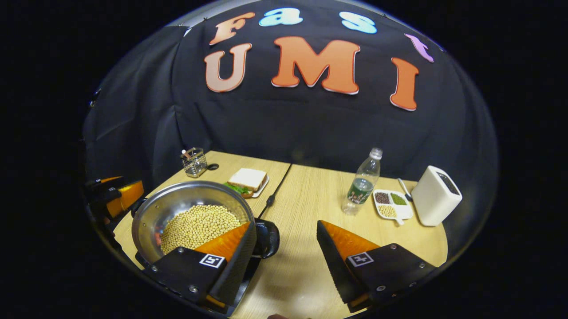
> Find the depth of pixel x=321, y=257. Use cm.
Looks like 21.3 centimeters.
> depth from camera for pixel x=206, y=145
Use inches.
Close to 26.4 inches.
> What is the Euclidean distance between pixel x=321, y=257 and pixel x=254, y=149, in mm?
approx 535 millimeters
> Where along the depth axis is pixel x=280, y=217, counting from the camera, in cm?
Looks like 31.1 centimeters.
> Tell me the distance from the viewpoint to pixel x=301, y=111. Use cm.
47.9 centimeters from the camera.
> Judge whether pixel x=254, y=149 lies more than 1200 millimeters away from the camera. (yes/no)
No.
